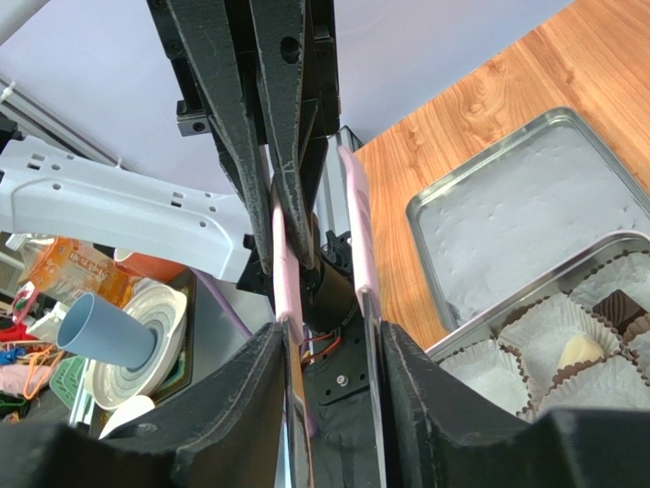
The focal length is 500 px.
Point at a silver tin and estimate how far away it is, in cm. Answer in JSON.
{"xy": [627, 241], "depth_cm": 34.1}
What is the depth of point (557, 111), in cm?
47.9
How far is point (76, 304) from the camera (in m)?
0.654
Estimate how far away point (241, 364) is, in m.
0.108
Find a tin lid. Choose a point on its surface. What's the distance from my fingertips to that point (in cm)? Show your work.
Where the fingertips would meet: at (328, 334), depth ≈ 14.9 cm
Tin lid: at (544, 192), depth ≈ 44.6 cm
Forward = object depth − fingertip depth = 44.6 − 14.9 = 29.7 cm
Right of the fingertips ≈ 19.3 cm
Down from the fingertips ≈ -9.3 cm
Straight-line distance = √(forward² + right² + down²) = √(29.7² + 19.3² + (-9.3)²) = 36.6 cm
